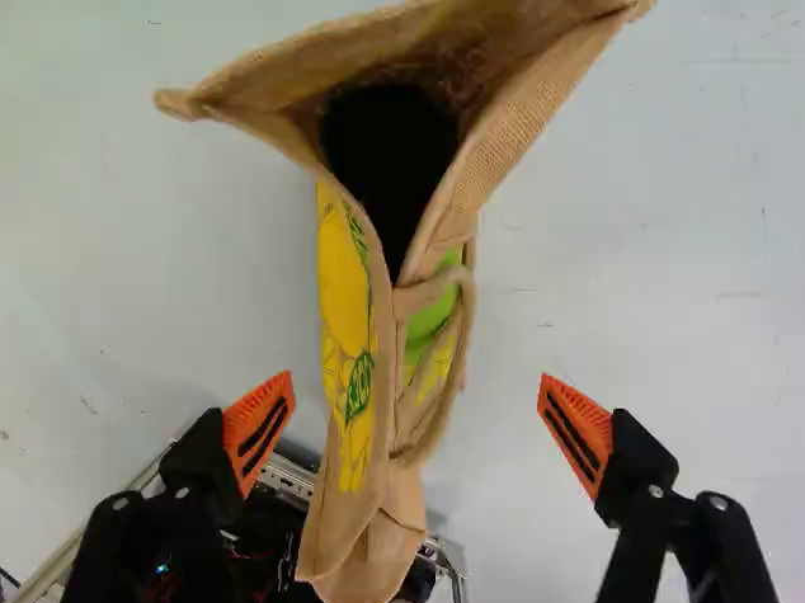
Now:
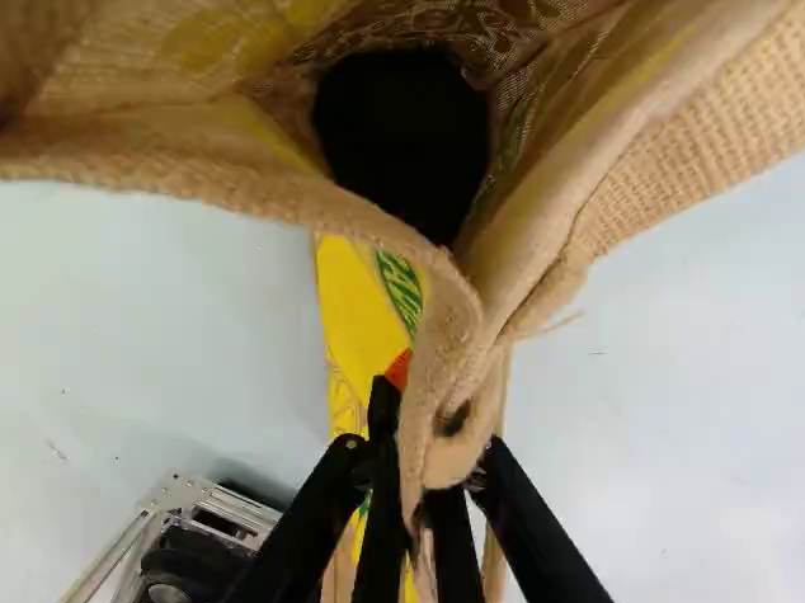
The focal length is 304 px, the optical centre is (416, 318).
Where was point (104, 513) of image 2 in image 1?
[125, 465]
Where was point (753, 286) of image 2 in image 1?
[672, 269]
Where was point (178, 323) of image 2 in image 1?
[207, 291]
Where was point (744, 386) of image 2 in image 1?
[673, 354]
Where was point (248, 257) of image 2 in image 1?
[267, 237]
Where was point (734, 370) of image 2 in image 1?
[662, 340]
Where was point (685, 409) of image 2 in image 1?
[623, 373]
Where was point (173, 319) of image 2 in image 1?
[203, 288]
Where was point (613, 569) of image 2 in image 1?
[574, 524]
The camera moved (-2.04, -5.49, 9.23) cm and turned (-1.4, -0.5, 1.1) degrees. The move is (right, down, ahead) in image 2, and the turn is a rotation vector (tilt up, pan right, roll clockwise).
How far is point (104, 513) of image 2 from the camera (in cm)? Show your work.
Same point in image 1: (125, 465)
Lens distortion: too large to triangulate
Depth by eye ≈ 52.2 cm
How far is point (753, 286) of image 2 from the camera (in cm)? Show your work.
Same point in image 1: (672, 269)
Lens distortion: too large to triangulate
Depth by eye ≈ 36.2 cm
